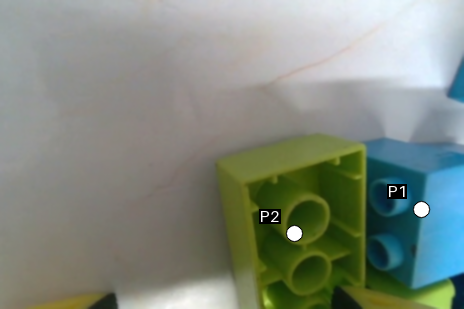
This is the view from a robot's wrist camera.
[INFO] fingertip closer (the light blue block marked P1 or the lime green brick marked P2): the lime green brick
